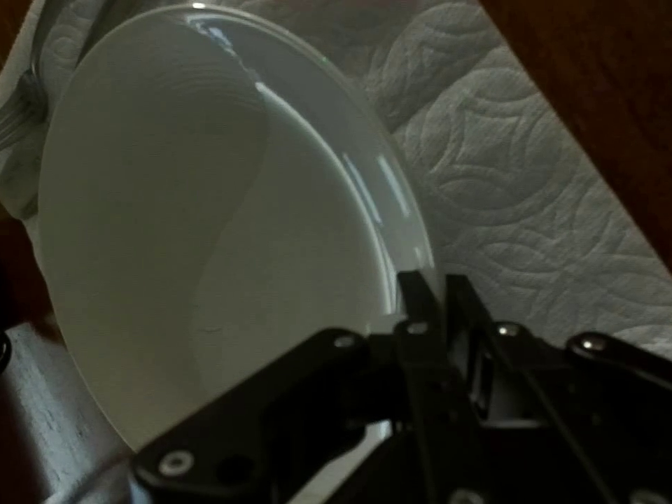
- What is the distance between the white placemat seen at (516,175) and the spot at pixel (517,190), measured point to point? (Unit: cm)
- 0.5 centimetres.
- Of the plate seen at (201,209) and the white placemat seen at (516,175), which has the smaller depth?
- The white placemat.
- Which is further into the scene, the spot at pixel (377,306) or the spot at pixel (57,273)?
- The spot at pixel (57,273).
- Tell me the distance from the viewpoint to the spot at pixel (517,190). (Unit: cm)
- 17.0 centimetres.
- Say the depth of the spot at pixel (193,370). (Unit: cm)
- 24.5 centimetres.
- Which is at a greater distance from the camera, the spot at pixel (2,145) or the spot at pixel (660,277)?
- The spot at pixel (2,145).
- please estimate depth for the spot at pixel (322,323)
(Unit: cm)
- 20.8 centimetres.
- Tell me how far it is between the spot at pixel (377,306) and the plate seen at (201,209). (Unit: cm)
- 8.9 centimetres.
